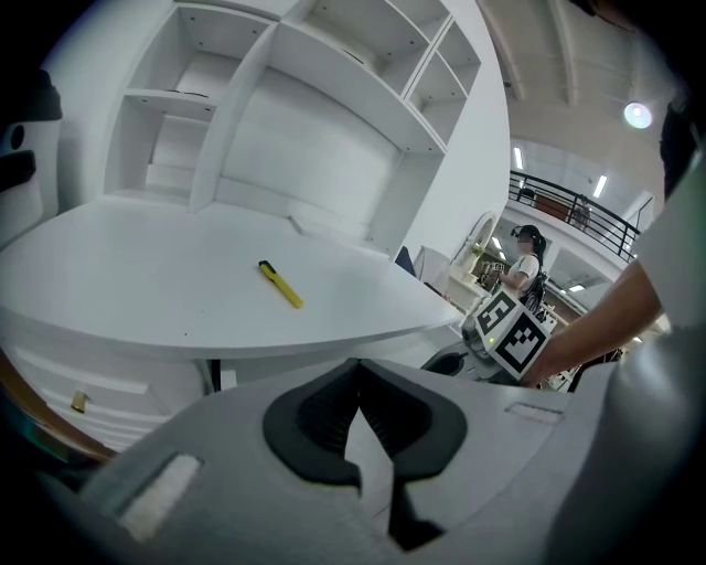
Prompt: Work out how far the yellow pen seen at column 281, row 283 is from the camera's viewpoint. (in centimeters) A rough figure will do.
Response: Approximately 21 cm.

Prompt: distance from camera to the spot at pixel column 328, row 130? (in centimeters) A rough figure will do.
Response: Approximately 51 cm.

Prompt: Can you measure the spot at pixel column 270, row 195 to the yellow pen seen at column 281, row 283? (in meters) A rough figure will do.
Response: Roughly 0.50 m.

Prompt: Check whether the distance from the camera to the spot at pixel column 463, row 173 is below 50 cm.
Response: No

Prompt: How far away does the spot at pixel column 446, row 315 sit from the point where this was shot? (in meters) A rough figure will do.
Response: It's roughly 0.39 m from the lens.

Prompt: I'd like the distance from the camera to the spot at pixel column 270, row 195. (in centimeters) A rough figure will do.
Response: The camera is 53 cm from the spot at pixel column 270, row 195.

